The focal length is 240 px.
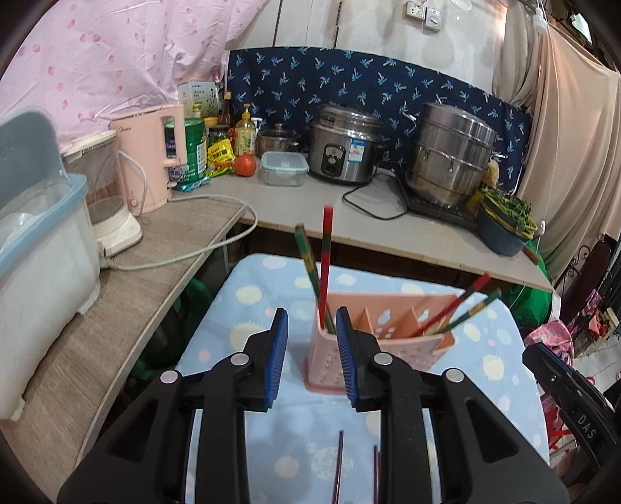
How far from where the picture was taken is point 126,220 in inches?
15.20

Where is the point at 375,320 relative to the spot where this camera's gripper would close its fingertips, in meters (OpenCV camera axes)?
(0.081, 0.052, 0.154)

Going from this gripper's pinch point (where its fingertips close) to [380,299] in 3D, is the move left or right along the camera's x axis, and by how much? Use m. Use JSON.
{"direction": "right", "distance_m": 0.079}

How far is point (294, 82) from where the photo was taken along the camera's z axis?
0.828 metres

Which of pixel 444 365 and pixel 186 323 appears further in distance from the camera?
pixel 186 323

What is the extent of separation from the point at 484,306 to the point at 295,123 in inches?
40.56

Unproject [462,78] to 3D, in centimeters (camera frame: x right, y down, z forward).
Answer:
(71.7, -81.9, 73.2)

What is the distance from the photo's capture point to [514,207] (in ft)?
1.704

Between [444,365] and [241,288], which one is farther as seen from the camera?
[241,288]

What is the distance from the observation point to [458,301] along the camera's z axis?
21.2 centimetres

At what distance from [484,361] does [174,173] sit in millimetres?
875

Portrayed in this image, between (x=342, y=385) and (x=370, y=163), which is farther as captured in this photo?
(x=370, y=163)

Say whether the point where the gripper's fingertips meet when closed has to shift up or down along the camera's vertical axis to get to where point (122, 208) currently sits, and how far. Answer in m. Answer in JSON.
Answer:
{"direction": "up", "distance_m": 0.121}

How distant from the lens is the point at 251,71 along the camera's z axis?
813 millimetres

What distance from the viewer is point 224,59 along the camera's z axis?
75.2 cm

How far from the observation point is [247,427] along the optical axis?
0.233 meters

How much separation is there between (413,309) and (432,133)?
1.886 feet

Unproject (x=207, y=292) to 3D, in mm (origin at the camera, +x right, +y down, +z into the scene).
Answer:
(-290, 115, 614)

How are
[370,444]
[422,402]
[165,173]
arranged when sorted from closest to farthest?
[422,402] → [370,444] → [165,173]

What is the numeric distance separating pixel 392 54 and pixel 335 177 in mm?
698

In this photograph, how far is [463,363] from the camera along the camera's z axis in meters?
0.327

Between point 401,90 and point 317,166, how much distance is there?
0.511 metres

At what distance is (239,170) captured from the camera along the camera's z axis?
28.78 inches

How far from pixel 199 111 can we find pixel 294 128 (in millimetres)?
465

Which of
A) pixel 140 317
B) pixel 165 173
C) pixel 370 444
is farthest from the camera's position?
pixel 165 173

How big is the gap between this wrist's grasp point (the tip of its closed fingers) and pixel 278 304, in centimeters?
29.2

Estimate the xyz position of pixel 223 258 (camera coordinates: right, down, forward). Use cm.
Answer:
(-23.7, 1.9, 61.5)
